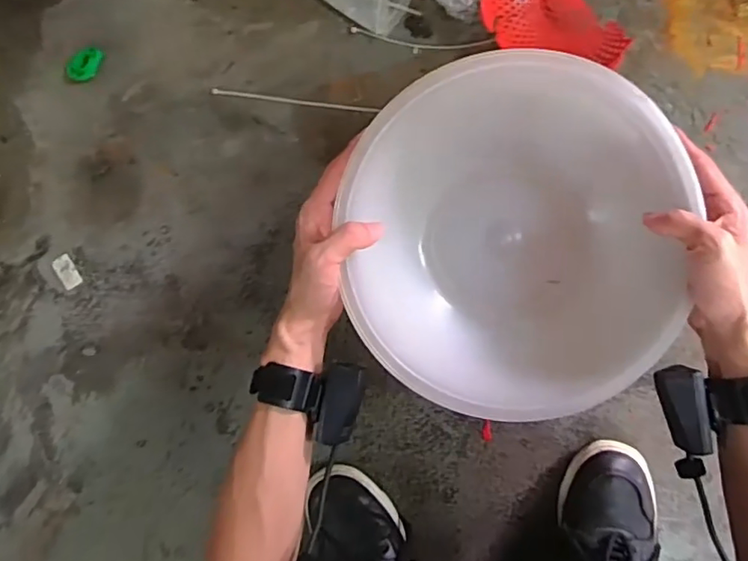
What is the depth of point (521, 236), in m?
0.444
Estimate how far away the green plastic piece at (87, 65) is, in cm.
64.1
